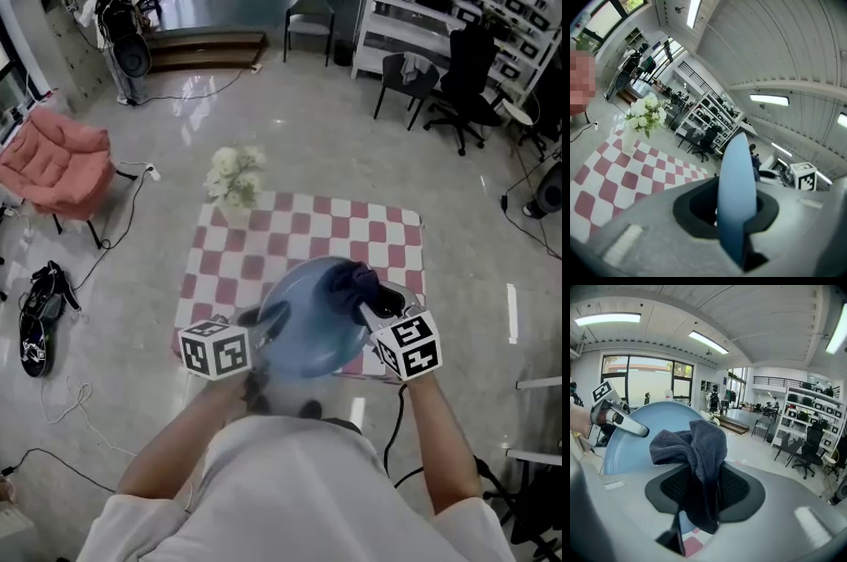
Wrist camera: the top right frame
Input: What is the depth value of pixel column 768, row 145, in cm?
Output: 416.0cm
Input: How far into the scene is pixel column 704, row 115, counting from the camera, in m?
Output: 2.914m
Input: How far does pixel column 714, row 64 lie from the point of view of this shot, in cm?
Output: 243.6cm
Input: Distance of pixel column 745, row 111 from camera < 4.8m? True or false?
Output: True
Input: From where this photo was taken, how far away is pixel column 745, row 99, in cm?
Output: 309.2cm
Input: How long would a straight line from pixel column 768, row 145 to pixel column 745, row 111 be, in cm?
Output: 256.7cm
